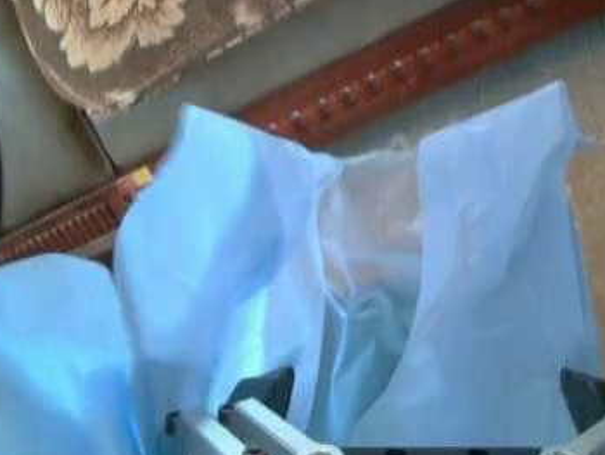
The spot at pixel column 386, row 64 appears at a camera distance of 0.778 metres.
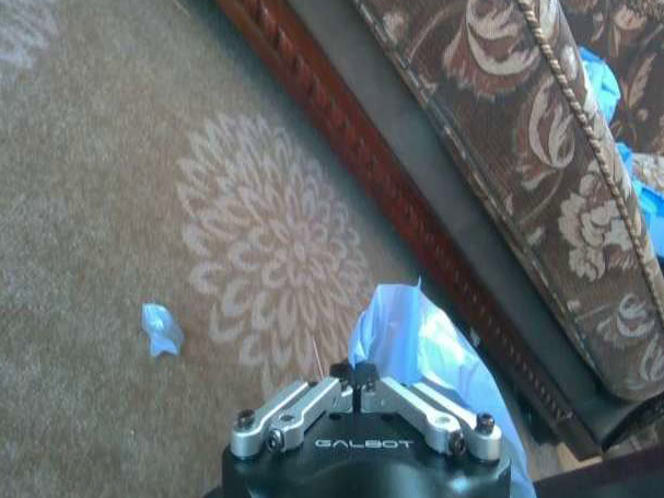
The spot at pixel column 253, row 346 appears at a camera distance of 0.475 metres.
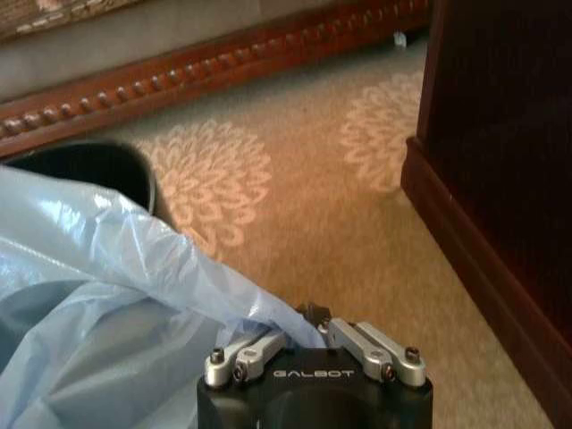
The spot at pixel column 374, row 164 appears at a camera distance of 0.567 metres.
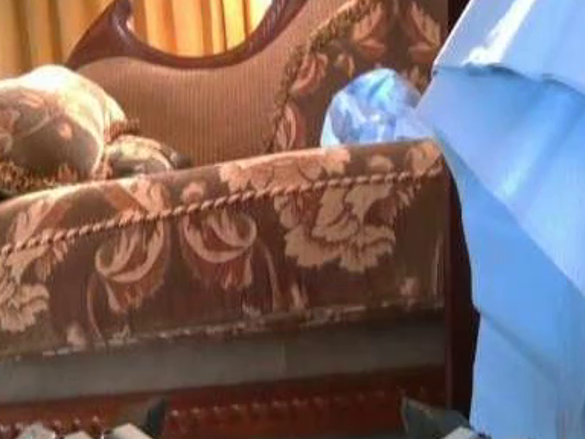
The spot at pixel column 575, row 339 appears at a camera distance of 0.206 metres.
